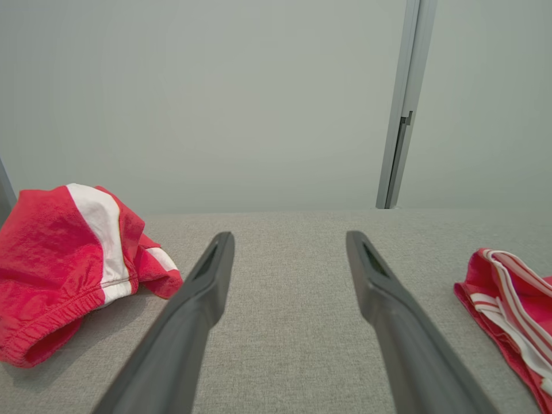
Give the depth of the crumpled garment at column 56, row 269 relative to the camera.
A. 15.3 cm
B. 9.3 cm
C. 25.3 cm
C
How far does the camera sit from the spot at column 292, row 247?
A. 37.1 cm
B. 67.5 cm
A
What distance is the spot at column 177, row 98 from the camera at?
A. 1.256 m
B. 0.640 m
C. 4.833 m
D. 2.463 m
B
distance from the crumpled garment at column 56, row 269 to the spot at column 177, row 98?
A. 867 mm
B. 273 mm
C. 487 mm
C
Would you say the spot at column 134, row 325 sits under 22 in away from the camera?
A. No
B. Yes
B
